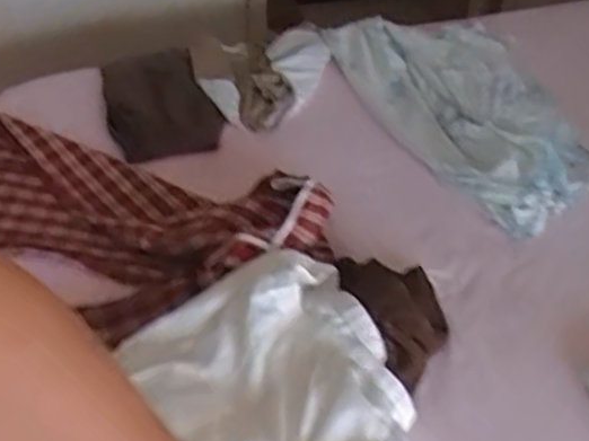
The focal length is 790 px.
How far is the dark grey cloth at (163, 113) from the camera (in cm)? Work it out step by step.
Edges: (108, 128), (220, 110)
Actual size ≈ 19.7 cm
Size in the image = √((220 − 108)² + (128 − 110)²) = 113 px
Distance from the camera = focal length × actual size / size in the image = 790 × 19.7 / 113 = 137.7 cm
